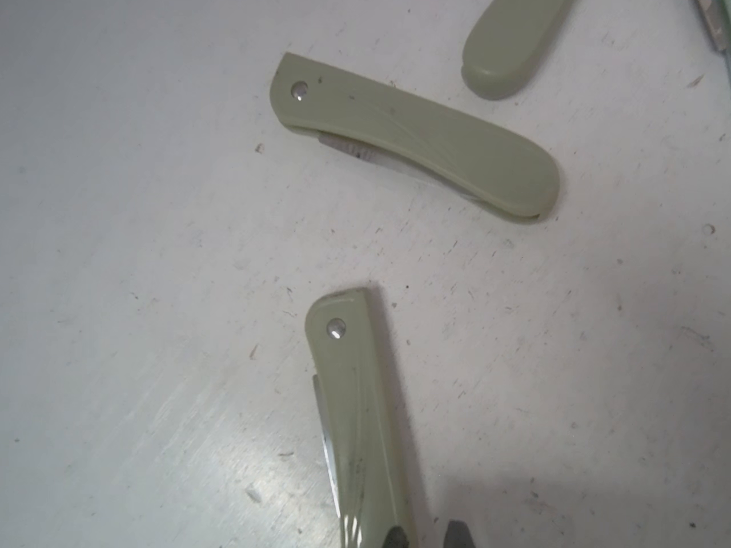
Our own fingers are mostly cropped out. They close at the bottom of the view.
how far to strafe and how far to raise or lower to aim at the olive knife at x=356, y=426
Answer:
Left: 14 millimeters; up: 16 millimeters.
What forward advance puts the fingertips level with the olive knife at x=356, y=426?
Answer:
Around 22 millimeters.
